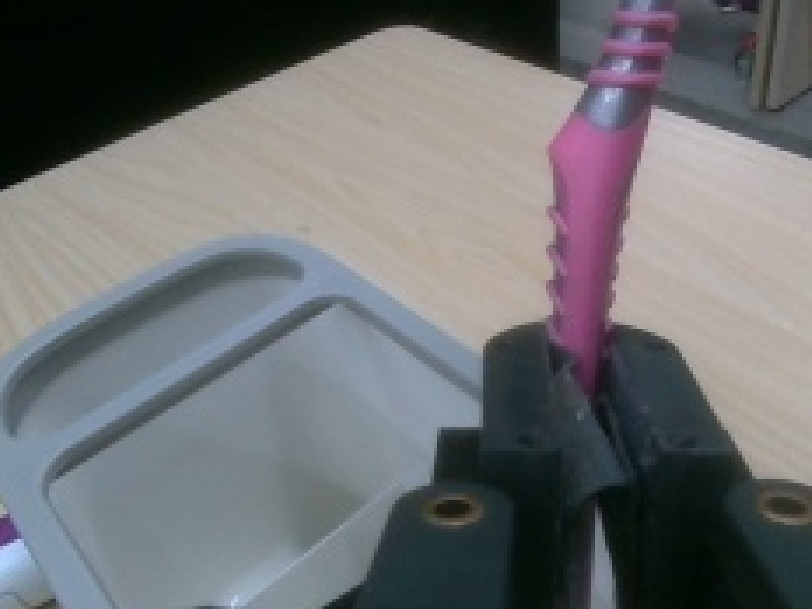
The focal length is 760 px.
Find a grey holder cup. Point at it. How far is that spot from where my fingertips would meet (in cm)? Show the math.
Where the fingertips would meet: pixel (562, 380), depth ≈ 11.2 cm
Grey holder cup: pixel (208, 421), depth ≈ 16.6 cm
Ahead = object depth − fingertip depth = 16.6 − 11.2 = 5.4 cm
Right of the fingertips ≈ -7.3 cm
Down from the fingertips ≈ 1.2 cm
Total distance = √(ahead² + right² + down²) = √(5.4² + (-7.3)² + 1.2²) = 9.2 cm
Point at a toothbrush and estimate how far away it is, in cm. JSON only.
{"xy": [600, 141], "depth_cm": 8.8}
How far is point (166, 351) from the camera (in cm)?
17.4
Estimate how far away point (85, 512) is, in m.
0.143
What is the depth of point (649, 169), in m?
0.396
